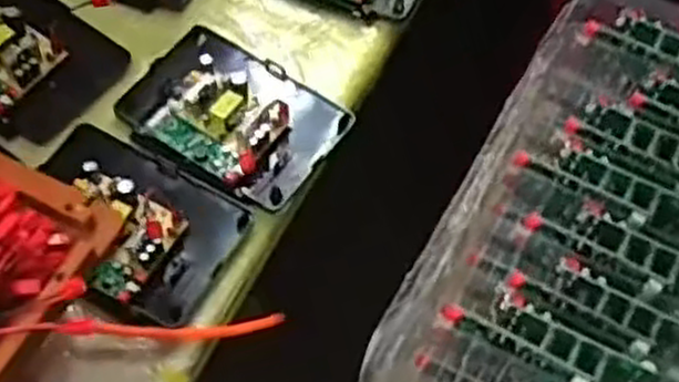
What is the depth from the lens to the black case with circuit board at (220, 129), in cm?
77.7
